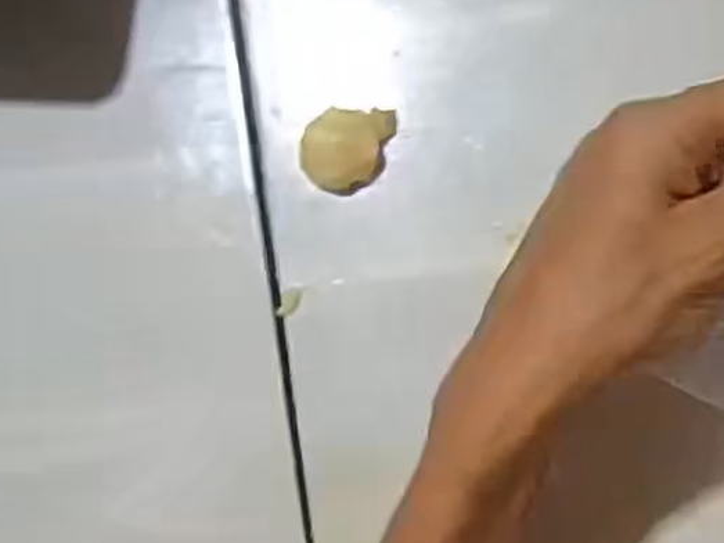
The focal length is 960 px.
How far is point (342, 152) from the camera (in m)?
0.411
